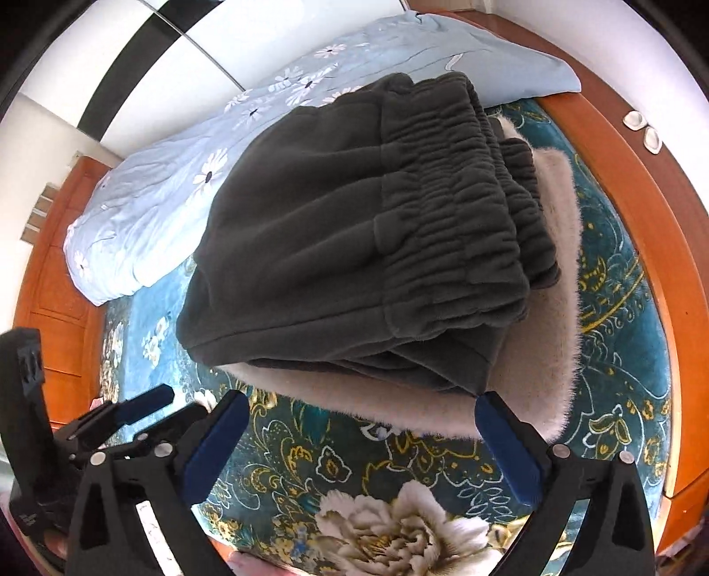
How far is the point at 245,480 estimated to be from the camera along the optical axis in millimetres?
396

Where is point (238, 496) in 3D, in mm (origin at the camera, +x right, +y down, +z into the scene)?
(-230, 365, 394)

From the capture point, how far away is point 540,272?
0.242 ft

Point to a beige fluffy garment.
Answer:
(559,231)

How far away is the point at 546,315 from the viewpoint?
111mm

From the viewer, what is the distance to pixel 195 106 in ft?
3.181

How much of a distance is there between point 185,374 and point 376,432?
0.493 m

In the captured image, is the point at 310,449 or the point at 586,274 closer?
the point at 586,274

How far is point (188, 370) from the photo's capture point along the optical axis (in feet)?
1.792

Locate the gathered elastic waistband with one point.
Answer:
[448, 213]

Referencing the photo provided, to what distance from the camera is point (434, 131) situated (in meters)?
0.092

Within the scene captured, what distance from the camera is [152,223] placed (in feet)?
2.457

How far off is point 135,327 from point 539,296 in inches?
45.01

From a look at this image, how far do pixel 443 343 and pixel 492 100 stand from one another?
19.76 inches

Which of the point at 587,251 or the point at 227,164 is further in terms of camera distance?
the point at 227,164

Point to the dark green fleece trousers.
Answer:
(310,231)

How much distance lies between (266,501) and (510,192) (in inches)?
20.55

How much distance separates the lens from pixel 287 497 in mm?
354

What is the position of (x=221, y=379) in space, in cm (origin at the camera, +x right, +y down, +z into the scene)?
(-27.2, 14.4, 48.6)

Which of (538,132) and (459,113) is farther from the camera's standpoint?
(538,132)
